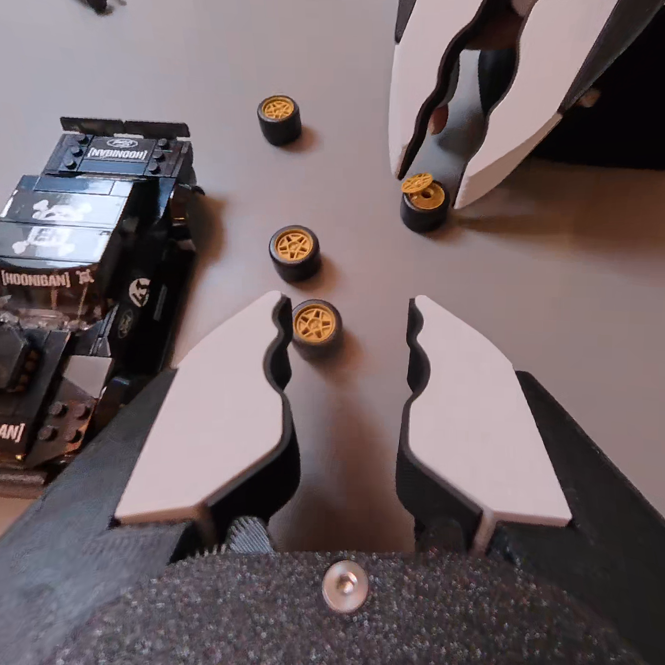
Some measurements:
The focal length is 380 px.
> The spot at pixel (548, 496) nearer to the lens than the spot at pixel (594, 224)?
Yes
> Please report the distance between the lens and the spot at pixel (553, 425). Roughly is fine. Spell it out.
Eight centimetres
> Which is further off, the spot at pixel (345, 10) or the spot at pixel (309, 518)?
The spot at pixel (345, 10)
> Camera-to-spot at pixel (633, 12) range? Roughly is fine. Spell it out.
Twelve centimetres
